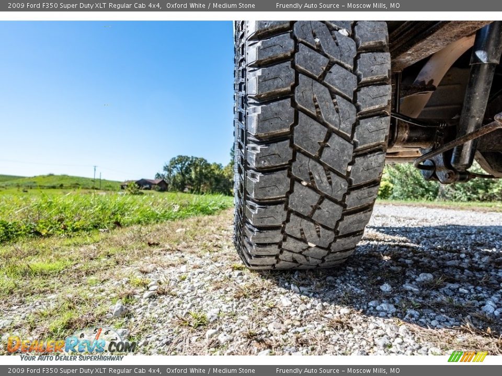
Query: Give me the width of the black tire at pixel [307, 138], please. Give it in cm. Tell me briefly.
Result: About 26.1 cm, judging by the image.
Query: How far away does the black tire at pixel [307, 138] sit from the point where this was shot (cm)? Tell me briefly.
Result: Roughly 55.8 cm.
